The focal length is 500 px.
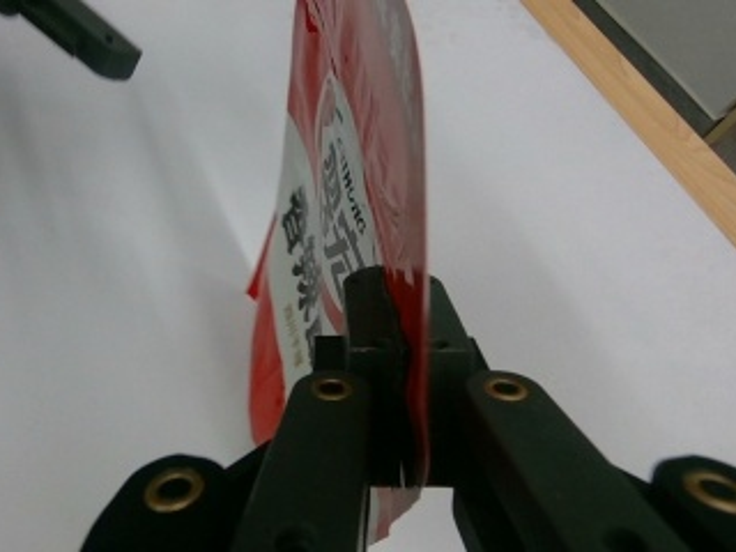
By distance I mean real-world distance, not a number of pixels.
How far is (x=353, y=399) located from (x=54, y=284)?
0.870 feet

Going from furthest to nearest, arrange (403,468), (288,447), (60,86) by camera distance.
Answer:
(60,86) → (403,468) → (288,447)

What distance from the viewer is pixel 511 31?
0.45 meters

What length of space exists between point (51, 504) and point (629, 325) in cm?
33.5

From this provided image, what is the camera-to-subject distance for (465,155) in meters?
0.37

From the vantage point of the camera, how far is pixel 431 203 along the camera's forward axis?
0.34 metres

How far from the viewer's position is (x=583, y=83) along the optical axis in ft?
1.42

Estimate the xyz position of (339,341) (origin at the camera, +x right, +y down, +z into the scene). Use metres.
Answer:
(-0.005, 0.012, 0.093)

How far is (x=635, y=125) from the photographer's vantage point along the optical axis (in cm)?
44.8

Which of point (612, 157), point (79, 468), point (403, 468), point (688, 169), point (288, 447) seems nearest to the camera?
point (288, 447)

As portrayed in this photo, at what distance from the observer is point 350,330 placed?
0.09 m

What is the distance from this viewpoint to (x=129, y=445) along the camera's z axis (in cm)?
23.9

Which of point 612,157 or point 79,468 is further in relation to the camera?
point 612,157

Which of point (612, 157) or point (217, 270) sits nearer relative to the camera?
point (217, 270)

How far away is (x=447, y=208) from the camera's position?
0.34 m

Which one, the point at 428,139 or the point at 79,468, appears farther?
the point at 428,139

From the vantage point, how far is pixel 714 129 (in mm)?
1337

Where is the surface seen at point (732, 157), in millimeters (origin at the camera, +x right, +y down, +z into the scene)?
(969, -316, 1369)

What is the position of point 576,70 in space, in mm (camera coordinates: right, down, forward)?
(180, -179, 441)

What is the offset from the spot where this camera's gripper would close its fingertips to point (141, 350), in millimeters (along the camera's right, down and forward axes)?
(-125, 34, 149)

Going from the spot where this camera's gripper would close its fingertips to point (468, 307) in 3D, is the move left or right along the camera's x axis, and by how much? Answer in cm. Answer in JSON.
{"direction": "right", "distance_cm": 5.8}

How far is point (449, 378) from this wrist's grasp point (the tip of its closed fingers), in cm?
3.5

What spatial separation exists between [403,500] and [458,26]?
448 millimetres

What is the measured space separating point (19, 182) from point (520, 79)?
380 mm

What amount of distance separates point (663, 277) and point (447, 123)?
0.612ft

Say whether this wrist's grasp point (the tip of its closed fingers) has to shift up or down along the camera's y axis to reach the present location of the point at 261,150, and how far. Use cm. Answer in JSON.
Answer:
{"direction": "up", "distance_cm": 9.3}

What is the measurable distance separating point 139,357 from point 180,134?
15.9 centimetres
